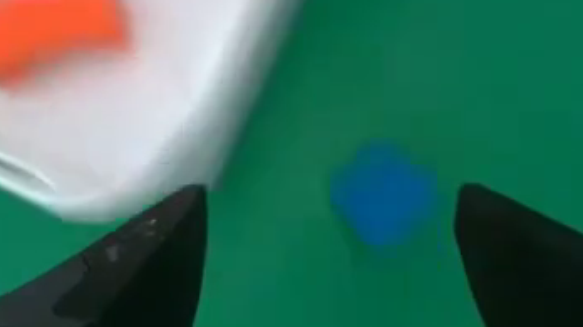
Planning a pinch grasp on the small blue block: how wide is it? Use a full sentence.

The width across the small blue block works out to 3.7 cm.

